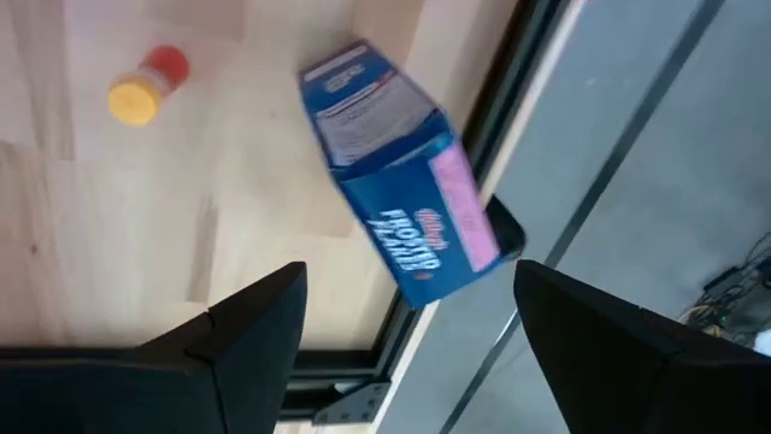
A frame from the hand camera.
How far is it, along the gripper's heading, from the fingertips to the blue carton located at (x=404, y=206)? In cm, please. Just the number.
1.8

